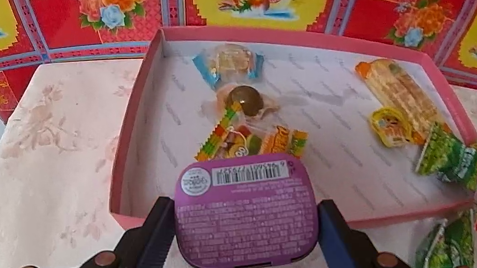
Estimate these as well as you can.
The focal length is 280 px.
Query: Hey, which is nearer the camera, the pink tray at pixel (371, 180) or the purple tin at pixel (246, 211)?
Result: purple tin
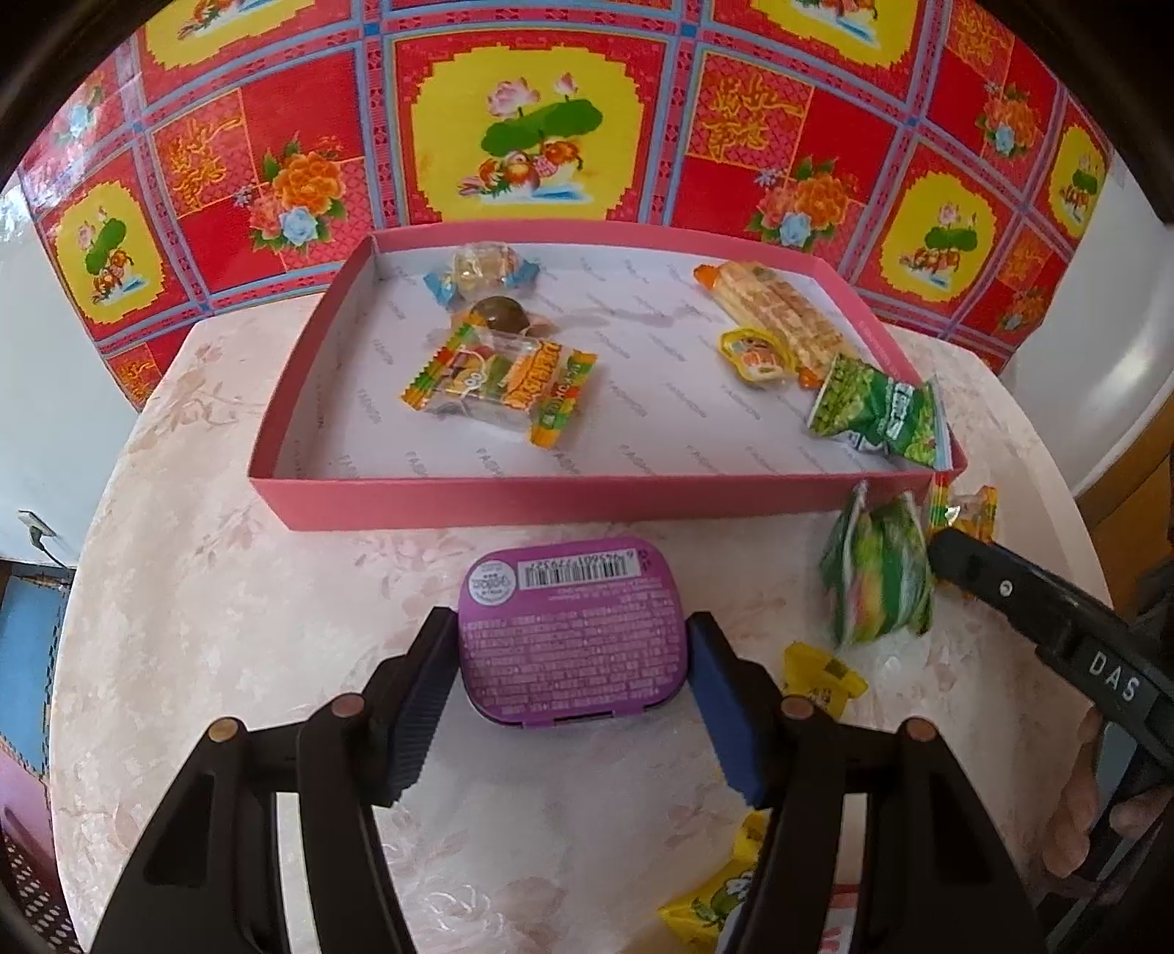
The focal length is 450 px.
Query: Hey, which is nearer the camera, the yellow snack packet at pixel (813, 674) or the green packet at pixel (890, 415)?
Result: yellow snack packet
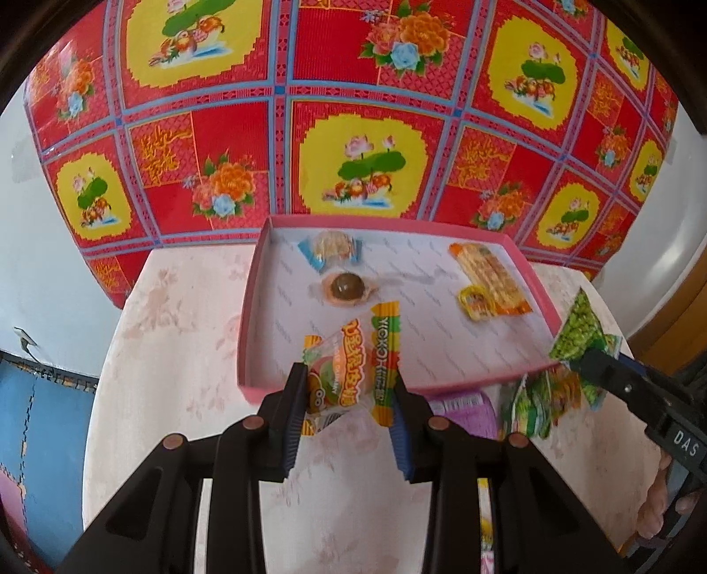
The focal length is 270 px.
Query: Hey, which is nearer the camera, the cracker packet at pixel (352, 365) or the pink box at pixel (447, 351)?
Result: cracker packet
